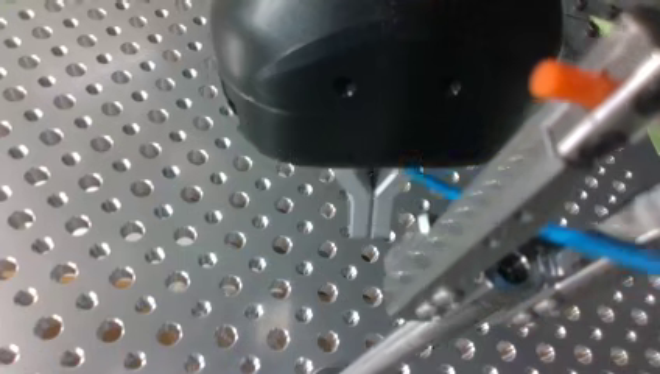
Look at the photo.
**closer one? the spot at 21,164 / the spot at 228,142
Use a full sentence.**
Checking the spot at 21,164 against the spot at 228,142, the one with less depth is the spot at 21,164.

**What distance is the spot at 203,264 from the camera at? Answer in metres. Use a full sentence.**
The spot at 203,264 appears at a camera distance of 0.196 m.

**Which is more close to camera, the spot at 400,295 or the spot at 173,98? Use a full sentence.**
Of the two, the spot at 400,295 and the spot at 173,98, the one nearest the camera is the spot at 400,295.

